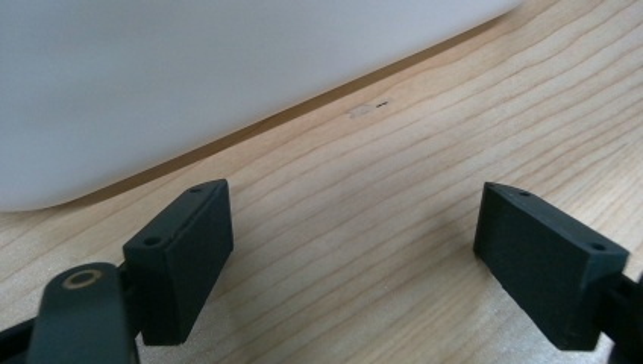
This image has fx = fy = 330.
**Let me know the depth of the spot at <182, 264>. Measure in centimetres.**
6.7

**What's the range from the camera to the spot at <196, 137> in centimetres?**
10.5

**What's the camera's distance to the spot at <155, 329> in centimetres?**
6.4

